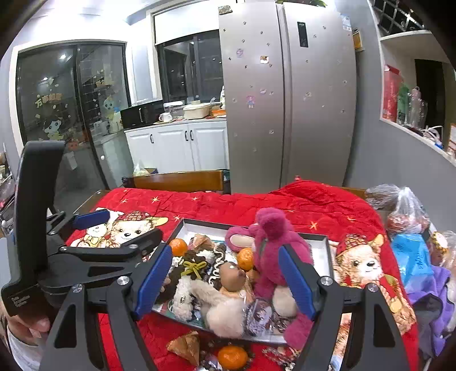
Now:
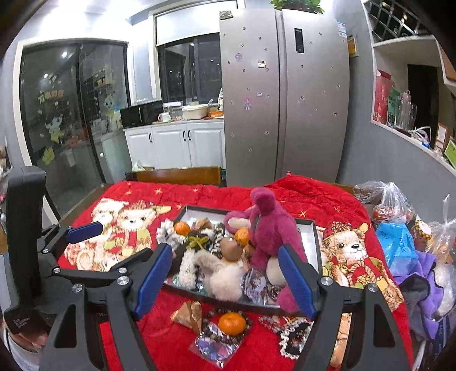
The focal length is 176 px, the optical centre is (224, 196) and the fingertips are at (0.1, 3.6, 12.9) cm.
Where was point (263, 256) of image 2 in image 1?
[269, 284]
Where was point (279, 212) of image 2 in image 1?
[289, 237]
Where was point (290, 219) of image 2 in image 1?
[302, 244]
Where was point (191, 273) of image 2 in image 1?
[187, 303]
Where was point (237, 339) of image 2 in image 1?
out of view
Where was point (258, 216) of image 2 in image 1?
[264, 239]
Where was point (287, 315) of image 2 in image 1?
[294, 347]
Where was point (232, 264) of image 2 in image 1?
[233, 296]
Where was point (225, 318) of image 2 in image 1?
[225, 352]
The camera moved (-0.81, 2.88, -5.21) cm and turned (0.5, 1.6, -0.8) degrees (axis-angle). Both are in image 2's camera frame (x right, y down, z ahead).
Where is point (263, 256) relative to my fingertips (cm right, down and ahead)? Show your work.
Match in image 1: (269, 284)
Lens distortion: too large to triangulate
Estimated depth ≈ 27.6 cm
Right of the camera ≈ 6.5 cm
Down from the camera ≈ 9.9 cm
From the fingertips = (right, down, depth) − fingertips = (6.5, 9.9, 27.6) − (0.1, 3.6, 12.9) = (6.4, 6.3, 14.7) cm
If I closed now, would that point be between the fingertips? no
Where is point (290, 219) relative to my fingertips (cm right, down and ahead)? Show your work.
Match in image 1: (302, 244)
Lens distortion: too large to triangulate
Estimated depth ≈ 24.0 cm
Right of the camera ≈ 9.5 cm
Down from the camera ≈ 3.3 cm
From the fingertips = (right, down, depth) − fingertips = (9.5, 3.3, 24.0) − (0.1, 3.6, 12.9) = (9.4, -0.3, 11.1) cm
If I closed now, would that point be between the fingertips? no
